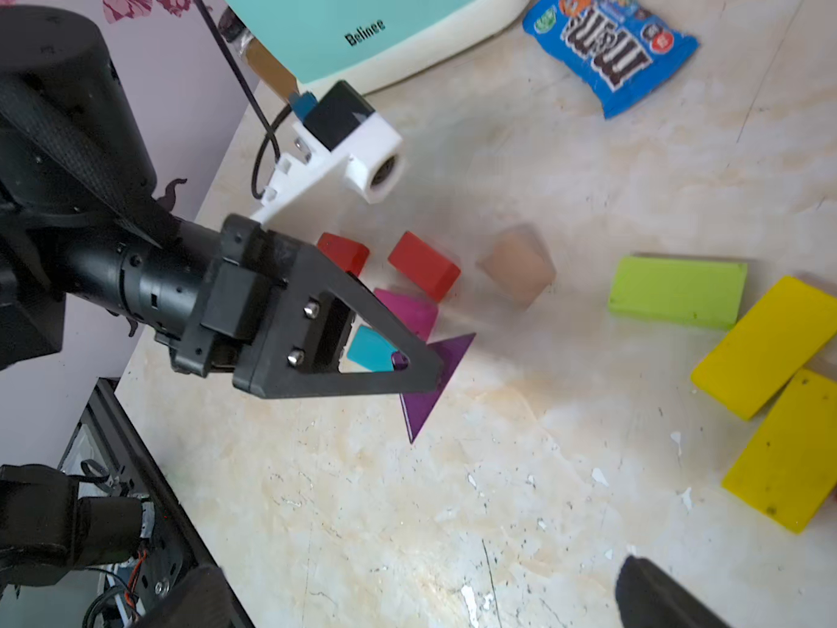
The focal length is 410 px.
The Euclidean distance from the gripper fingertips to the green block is 201 mm.
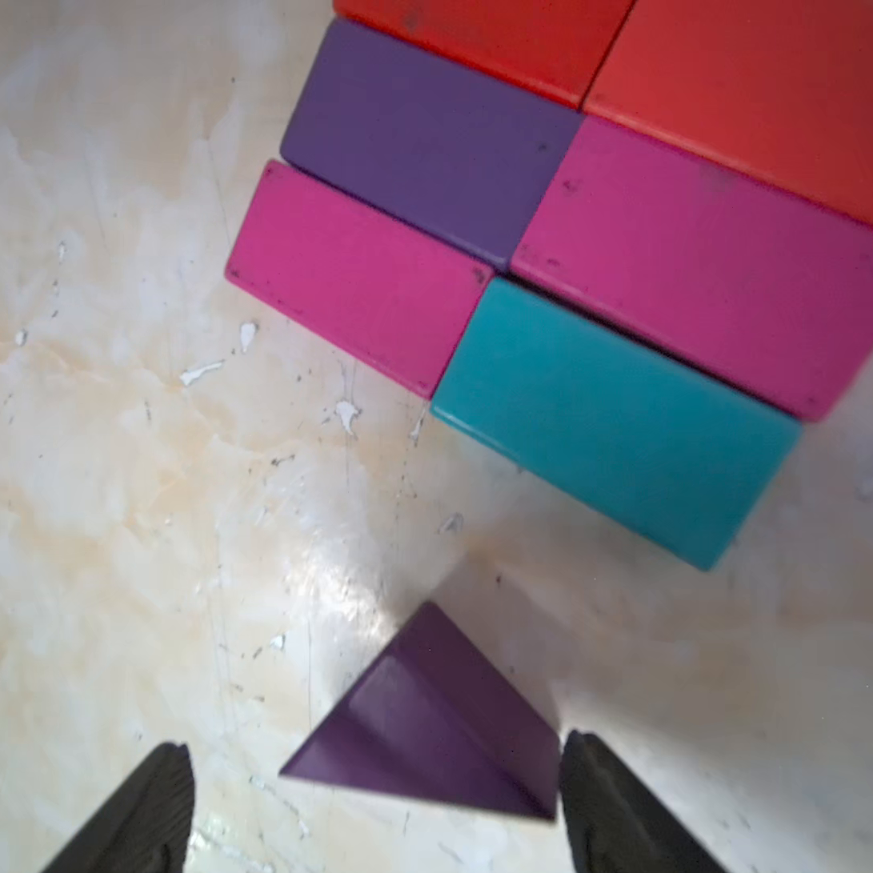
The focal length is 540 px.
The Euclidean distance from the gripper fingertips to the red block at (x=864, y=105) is 131 mm.
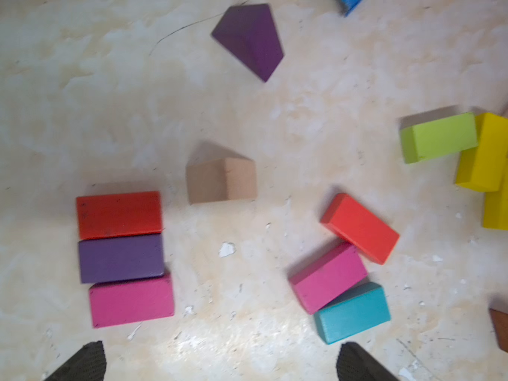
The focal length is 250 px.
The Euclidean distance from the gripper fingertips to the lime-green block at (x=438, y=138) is 252 mm.
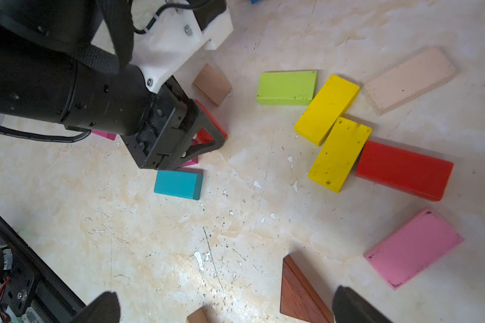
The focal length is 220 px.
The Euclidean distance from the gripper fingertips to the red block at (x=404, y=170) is 180 mm.
